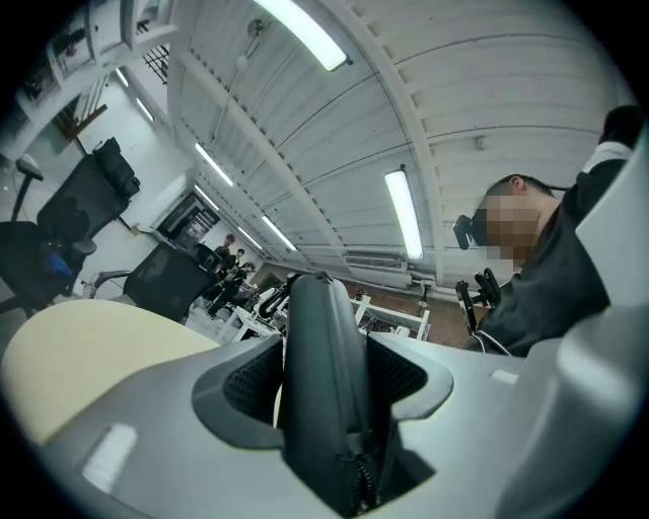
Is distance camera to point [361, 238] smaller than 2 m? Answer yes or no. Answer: no
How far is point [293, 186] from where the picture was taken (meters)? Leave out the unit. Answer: 2.36
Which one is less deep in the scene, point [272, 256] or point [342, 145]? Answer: point [342, 145]
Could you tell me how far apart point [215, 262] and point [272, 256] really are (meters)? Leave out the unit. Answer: 4.04
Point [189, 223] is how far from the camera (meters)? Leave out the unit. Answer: 4.04
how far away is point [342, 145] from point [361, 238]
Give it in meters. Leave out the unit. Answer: 1.66
